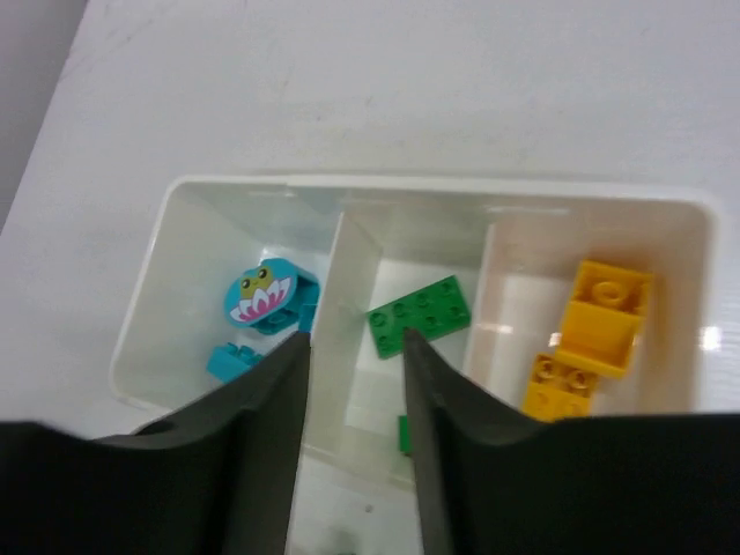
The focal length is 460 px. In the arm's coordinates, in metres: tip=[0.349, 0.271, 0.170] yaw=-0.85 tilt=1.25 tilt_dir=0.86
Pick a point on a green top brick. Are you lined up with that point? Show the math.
Green top brick: at (435, 309)
Going straight down, the gripper lands at: (461, 387)
Error right in the picture ≈ -0.009 m
Error up in the picture ≈ 0.045 m
Picture right, in the arm's axes = (cos(yaw), sin(yaw)) = (cos(-0.85), sin(-0.85)) = (0.660, -0.751)
Picture up, in the arm's axes = (-sin(yaw), cos(yaw)) = (0.751, 0.660)
Move = error right × picture right + error up × picture up = -0.009 × (0.660, -0.751) + 0.045 × (0.751, 0.660) = (0.028, 0.036) m
Target = tip + move = (0.349, 0.271) + (0.028, 0.036) = (0.377, 0.307) m
Distance to move = √(0.028² + 0.036²) = 0.046 m
Lined up (within 0.02 m)? 0.046 ≥ 0.02, so no
